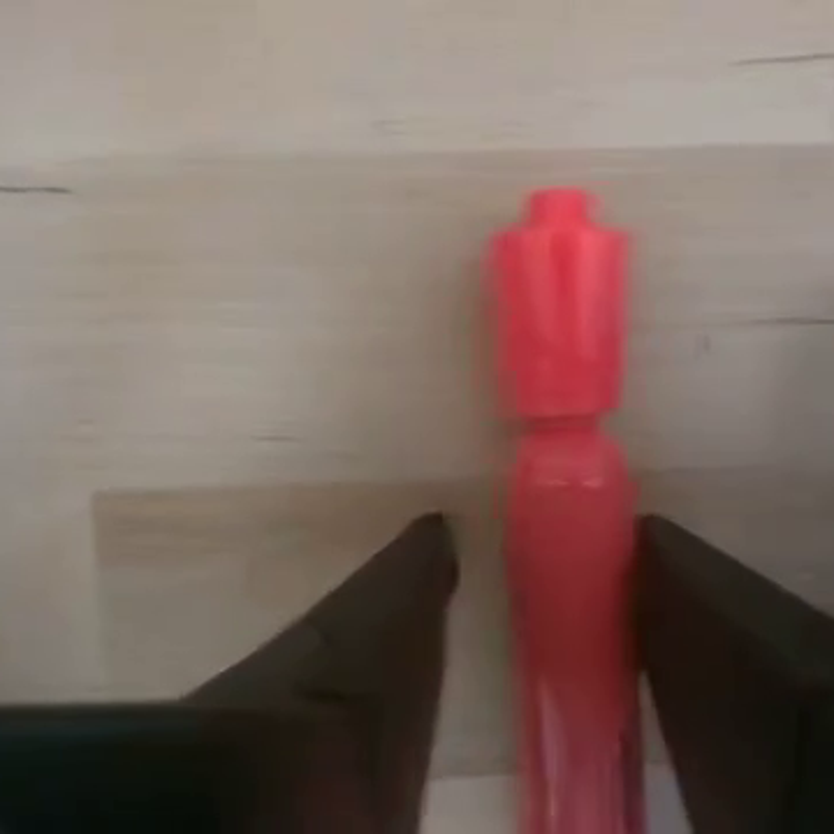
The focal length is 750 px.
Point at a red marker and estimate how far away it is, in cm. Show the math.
Location: (566, 489)
Edge pixels: (508, 513), (633, 509)
Size in pixels = sqrt((633 - 508)**2 + (513 - 509)**2) = 125 px
Actual size ~ 1.5 cm
Depth = focal length * actual size / size in pixels = 750 * 1.5 / 125 = 9.0 cm
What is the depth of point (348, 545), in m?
0.104
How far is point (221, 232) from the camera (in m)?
0.099
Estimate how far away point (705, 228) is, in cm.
10.4
